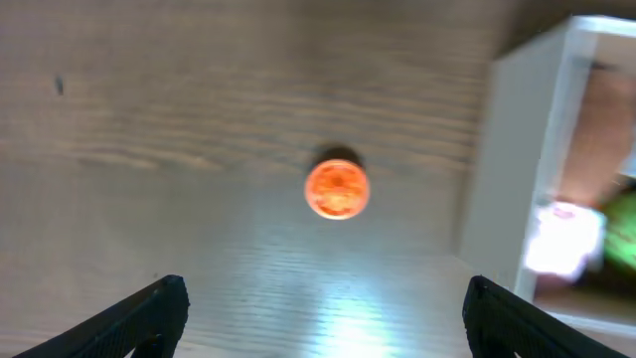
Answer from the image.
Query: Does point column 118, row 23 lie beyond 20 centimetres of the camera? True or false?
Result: True
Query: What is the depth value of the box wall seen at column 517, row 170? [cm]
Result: Approximately 22.4 centimetres
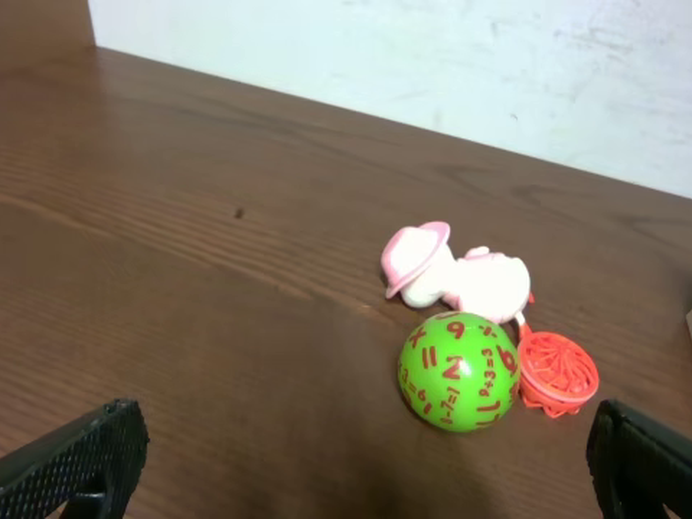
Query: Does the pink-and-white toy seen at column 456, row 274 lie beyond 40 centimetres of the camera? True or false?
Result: False
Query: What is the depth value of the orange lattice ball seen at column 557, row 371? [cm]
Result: Approximately 28.2 centimetres
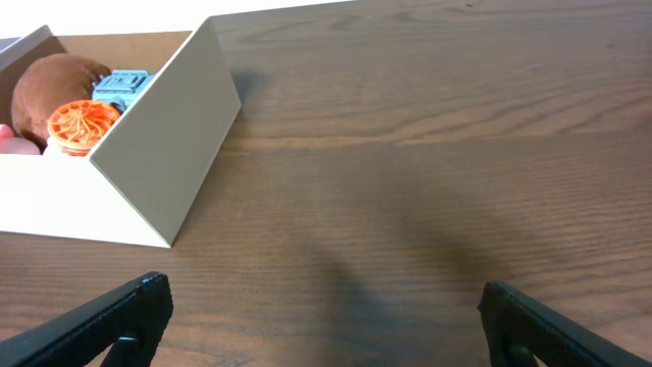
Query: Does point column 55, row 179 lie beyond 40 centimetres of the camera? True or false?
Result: False
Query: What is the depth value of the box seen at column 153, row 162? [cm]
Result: Approximately 23.6 centimetres
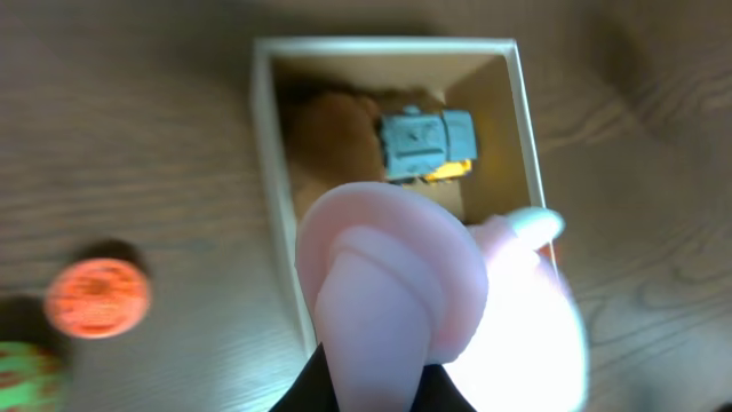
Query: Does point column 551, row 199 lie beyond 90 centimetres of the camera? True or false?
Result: False
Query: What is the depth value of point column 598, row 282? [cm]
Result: Approximately 42.8 centimetres
